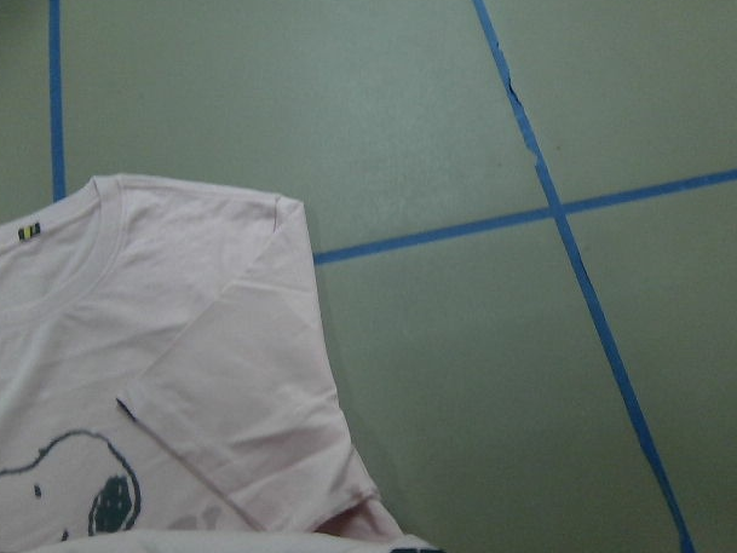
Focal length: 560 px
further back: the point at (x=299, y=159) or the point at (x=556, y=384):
point at (x=299, y=159)
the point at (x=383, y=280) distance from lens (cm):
43.8
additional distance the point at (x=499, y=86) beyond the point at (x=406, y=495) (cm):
13.6
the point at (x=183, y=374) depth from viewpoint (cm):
40.7
